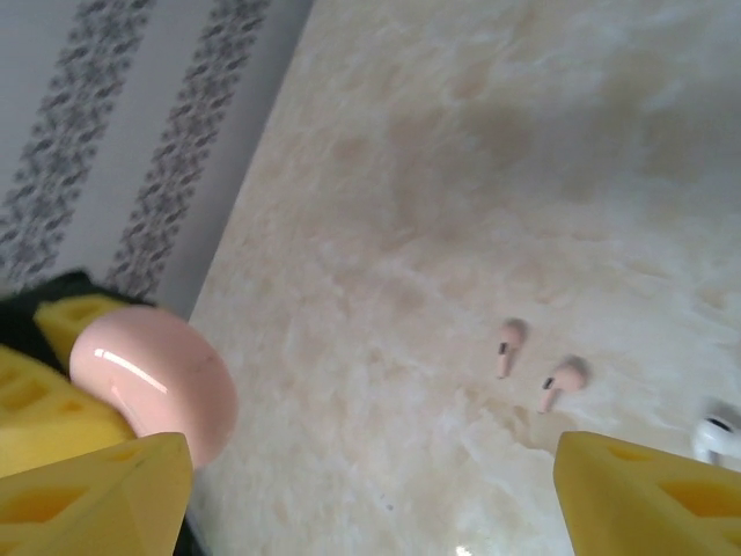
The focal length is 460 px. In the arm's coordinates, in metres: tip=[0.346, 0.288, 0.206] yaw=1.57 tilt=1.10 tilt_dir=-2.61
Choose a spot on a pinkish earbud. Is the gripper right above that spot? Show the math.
Pinkish earbud: at (515, 329)
Going straight down, the gripper lands at: (652, 472)
Gap right in the image: about -0.058 m
Gap up in the image: about 0.086 m
Image right, in the arm's axes = (cos(yaw), sin(yaw)) = (cos(1.57), sin(1.57)) = (0.001, 1.000)
Image up, in the arm's axes = (-sin(yaw), cos(yaw)) = (-1.000, 0.001)
Move = gap right * image right + gap up * image up = -0.058 * (0.001, 1.000) + 0.086 * (-1.000, 0.001) = (-0.086, -0.058) m
Goal = tip + move = (0.346, 0.288) + (-0.086, -0.058) = (0.260, 0.230) m
Length of the move = sqrt((-0.086)^2 + (-0.058)^2) = 0.104 m
Lined up (within 0.02 m)? 0.104 >= 0.02, so no
